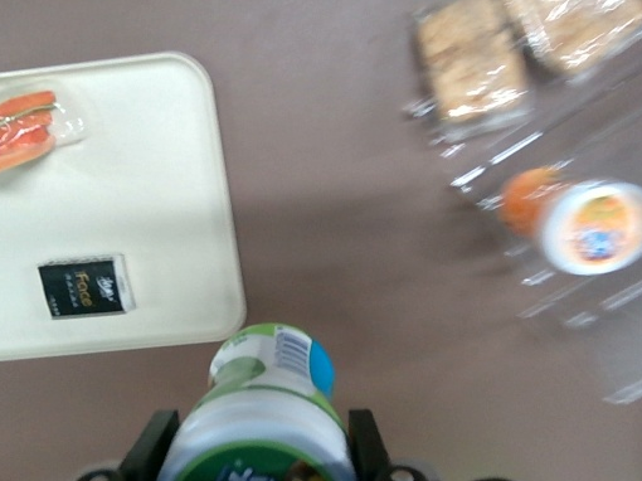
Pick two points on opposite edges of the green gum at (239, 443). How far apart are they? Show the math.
True size: about 4.5 cm
Opposite edges: (173, 443), (346, 443)
Size in pixels = 346 - 173 = 173 px
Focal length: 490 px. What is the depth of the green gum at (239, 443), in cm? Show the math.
Depth = focal length * true size / size in pixels = 490 * 4.5 / 173 = 12.7 cm
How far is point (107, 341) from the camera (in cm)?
49.4
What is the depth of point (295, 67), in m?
0.415
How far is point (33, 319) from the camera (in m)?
0.488
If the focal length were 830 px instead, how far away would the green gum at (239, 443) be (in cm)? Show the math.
Depth = focal length * true size / size in pixels = 830 * 4.5 / 173 = 21.6 cm
